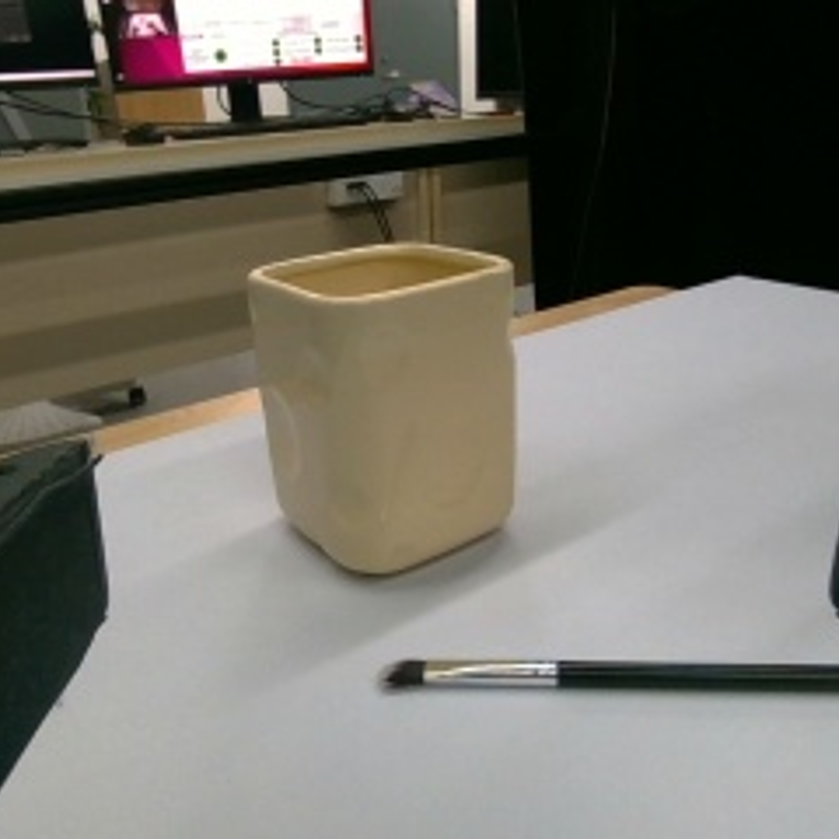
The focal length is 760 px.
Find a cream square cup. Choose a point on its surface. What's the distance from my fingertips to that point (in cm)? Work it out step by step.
Where the fingertips would meet: at (455, 462), depth ≈ 11.2 cm
Cream square cup: at (375, 319), depth ≈ 24.2 cm
Ahead = object depth − fingertip depth = 24.2 − 11.2 = 13.0 cm
Right of the fingertips ≈ -1.3 cm
Down from the fingertips ≈ -3.8 cm
Distance = √(ahead² + right² + down²) = √(13.0² + (-1.3)² + (-3.8)²) = 13.6 cm
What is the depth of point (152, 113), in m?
1.882
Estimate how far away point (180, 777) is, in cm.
20.5
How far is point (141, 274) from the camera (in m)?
1.431
